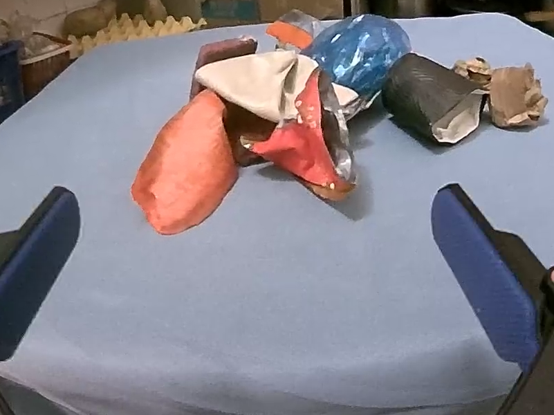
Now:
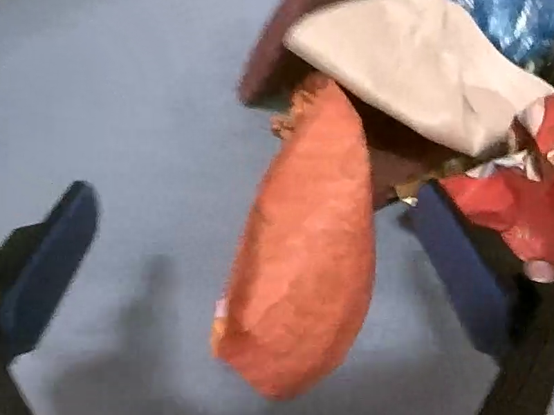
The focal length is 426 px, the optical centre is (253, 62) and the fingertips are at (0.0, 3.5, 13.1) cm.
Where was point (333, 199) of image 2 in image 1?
[200, 138]
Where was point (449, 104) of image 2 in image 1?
[271, 97]
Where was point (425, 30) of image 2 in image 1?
[270, 67]
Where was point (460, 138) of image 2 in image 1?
[274, 114]
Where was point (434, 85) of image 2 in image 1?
[265, 90]
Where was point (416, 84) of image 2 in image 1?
[255, 90]
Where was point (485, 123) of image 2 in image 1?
[294, 107]
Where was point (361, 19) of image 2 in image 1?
[236, 64]
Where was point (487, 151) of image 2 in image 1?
[289, 119]
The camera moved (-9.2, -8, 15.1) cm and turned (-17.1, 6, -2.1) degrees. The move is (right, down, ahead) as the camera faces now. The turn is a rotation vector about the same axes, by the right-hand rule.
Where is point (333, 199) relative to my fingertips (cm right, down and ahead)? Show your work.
Same point in image 1: (200, 138)
Lens distortion: small
Corrected for the turn = (200, 138) rotated by (17.1, -6, 2.1) degrees = (154, 7)
Disparity in y = 7 - 199 = -192 px
Pixels from centre = 7 - 62 = -55 px
Depth = (focal length * move down - pixels from centre * move ahead) / disparity = (426 * (-8) - (-55) * 15.1) / (-192) = (-3408 - (-830.5)) / (-192) = -2577.5 / (-192) = 13.4 cm
Right of the camera: about 2.7 cm
Down from the camera: about 4.5 cm
Offset = (right, down, depth) - fingertips = (2.7, 4.5, 13.4) - (0.0, 3.5, 13.1) = (2.7, 1.0, 0.3) cm
Would the fingertips close on that exact spot? maybe
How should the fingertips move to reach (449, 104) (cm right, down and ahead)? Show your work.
Same point in image 1: (271, 97)
Lens distortion: too large to triangulate
Depth: about 15.0 cm
Right of the camera: about 7.5 cm
Down from the camera: about 1.6 cm
Offset = (right, down, depth) - fingertips = (7.5, 1.6, 15.0) - (0.0, 3.5, 13.1) = (7.5, -1.9, 1.9) cm
Would the fingertips close on that exact spot? no
